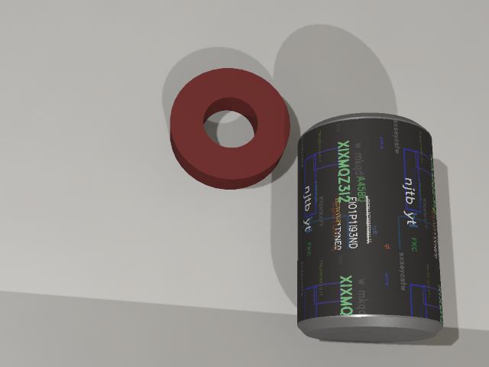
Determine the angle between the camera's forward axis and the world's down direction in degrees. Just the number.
20
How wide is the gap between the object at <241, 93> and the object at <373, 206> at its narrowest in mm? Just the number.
8
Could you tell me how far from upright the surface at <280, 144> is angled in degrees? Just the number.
90
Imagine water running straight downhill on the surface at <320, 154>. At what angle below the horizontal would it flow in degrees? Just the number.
52
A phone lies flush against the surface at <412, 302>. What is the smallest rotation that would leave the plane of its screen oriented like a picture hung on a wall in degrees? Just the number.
71
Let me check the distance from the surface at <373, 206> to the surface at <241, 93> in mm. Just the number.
117
